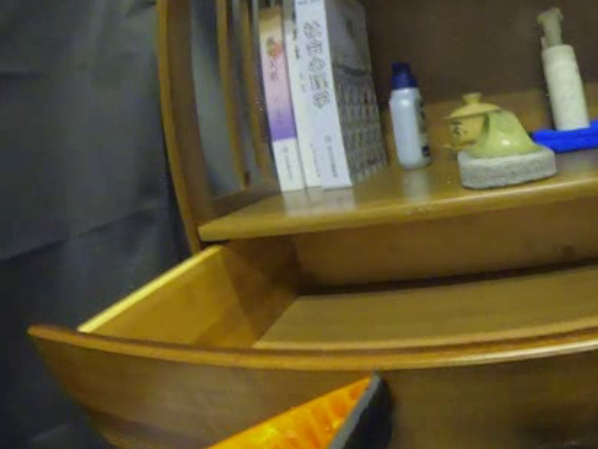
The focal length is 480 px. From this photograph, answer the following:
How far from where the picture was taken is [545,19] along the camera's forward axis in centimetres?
47.2

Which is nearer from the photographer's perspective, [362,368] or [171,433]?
[362,368]

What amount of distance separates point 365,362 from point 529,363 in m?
0.054

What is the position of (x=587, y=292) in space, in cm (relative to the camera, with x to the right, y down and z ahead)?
(22.7, 7.0, 33.1)

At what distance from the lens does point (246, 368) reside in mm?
174

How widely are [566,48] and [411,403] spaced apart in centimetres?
51.6

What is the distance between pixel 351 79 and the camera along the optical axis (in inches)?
20.16

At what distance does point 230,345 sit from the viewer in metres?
0.376

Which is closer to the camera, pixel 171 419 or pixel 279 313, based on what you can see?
pixel 171 419

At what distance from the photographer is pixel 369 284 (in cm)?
48.4

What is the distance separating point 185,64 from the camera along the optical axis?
0.384 m

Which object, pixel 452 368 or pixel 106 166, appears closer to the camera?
pixel 452 368

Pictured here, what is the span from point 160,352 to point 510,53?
594 mm

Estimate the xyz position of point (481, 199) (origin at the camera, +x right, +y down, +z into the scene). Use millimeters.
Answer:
(123, -19, 305)

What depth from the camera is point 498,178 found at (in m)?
0.313

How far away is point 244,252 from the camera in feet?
1.375

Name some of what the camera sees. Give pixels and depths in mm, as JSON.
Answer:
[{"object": "drawer", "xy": [571, 366], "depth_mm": 125}]

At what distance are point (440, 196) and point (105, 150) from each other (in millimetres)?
804
